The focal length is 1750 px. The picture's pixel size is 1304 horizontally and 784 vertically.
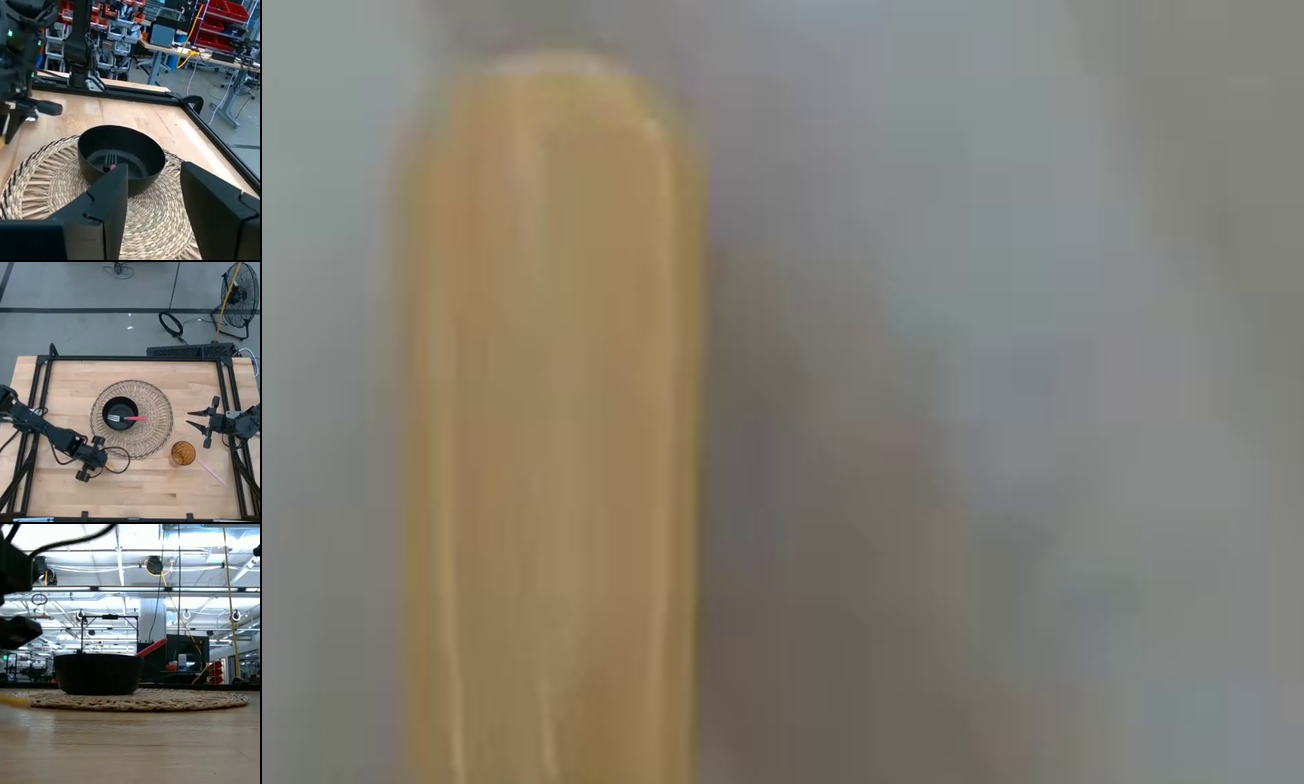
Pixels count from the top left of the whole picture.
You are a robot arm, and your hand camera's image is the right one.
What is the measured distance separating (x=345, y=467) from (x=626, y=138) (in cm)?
3.1

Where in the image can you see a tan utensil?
(540, 456)

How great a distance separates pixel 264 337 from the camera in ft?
0.401

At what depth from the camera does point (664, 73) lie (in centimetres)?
13.4

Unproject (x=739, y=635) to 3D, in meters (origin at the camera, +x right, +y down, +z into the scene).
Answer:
(-0.003, 0.017, 0.126)

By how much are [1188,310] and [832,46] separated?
33mm

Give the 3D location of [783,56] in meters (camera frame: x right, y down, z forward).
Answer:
(-0.001, -0.024, 0.137)

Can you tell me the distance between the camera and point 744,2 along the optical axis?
0.449 feet

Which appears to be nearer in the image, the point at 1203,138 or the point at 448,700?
the point at 448,700

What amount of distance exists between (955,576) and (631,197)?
0.127 ft

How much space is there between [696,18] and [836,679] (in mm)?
50

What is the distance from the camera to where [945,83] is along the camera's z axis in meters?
0.139

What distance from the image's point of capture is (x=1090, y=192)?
5.51 inches

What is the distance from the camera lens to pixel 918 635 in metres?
0.129

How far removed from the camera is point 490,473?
10.5 centimetres

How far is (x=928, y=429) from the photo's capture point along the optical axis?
133 millimetres

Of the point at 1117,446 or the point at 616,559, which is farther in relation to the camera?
the point at 1117,446
